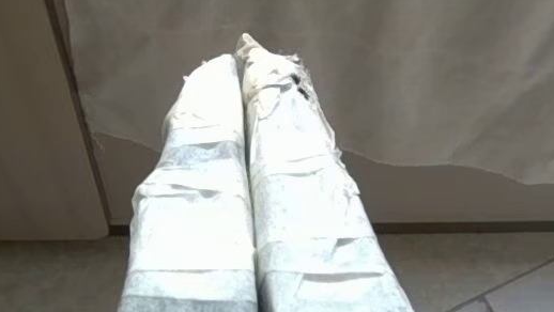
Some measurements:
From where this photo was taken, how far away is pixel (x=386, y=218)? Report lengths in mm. 706 millimetres
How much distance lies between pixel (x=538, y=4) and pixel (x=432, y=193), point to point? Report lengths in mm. 269 millimetres
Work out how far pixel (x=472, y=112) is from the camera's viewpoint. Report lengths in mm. 502 millimetres
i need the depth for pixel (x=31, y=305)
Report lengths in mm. 677 millimetres
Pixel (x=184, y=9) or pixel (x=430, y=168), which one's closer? pixel (x=184, y=9)
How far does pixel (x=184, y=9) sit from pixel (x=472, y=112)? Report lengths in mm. 226 millimetres
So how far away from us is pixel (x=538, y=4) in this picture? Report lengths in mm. 408 millimetres
